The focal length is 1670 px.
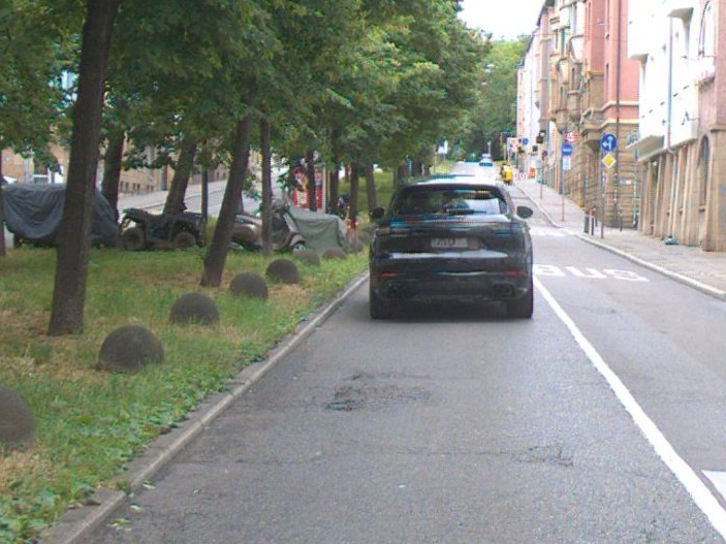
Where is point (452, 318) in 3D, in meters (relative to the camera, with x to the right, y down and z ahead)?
(1.10, 0.54, 20.26)

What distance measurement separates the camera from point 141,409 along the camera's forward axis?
10.5m

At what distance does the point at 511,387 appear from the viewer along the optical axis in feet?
43.3

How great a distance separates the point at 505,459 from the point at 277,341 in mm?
6825

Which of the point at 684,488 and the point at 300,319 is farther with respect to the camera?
the point at 300,319

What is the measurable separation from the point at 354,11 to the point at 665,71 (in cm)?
3142

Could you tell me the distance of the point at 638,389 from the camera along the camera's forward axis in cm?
1297

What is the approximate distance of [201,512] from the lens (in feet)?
26.5

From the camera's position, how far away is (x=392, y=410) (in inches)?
462

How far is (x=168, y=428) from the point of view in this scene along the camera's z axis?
1016cm

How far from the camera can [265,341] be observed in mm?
15958

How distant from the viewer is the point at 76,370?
505 inches

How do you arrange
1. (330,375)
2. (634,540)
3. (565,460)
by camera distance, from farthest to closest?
(330,375), (565,460), (634,540)

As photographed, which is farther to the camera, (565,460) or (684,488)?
(565,460)

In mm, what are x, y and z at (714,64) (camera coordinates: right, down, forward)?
(9671, -5462, 45216)

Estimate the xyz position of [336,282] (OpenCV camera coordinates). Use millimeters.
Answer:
(-396, 149, 25821)

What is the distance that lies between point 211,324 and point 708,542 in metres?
9.48

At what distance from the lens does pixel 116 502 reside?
313 inches

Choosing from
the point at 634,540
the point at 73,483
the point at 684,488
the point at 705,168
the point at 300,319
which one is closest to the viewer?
the point at 634,540

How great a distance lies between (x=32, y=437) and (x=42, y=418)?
64cm

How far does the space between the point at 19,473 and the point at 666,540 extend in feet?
10.6

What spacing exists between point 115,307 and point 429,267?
12.6ft

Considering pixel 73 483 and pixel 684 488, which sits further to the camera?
pixel 684 488
